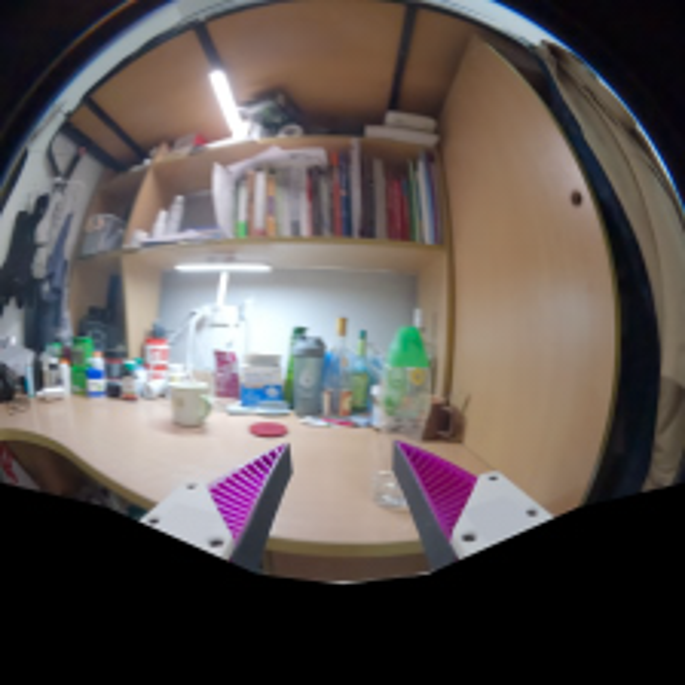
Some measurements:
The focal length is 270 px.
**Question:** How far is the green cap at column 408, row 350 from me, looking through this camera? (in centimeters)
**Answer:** 31.4 centimeters

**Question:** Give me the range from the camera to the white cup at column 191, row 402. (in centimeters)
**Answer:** 50.8 centimeters

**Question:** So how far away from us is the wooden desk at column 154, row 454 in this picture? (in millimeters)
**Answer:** 334 millimeters

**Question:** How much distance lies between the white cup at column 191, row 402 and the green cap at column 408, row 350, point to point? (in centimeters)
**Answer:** 47.0 centimeters

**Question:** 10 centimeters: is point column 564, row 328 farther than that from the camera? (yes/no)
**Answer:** yes

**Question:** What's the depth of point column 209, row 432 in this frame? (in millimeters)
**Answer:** 495 millimeters

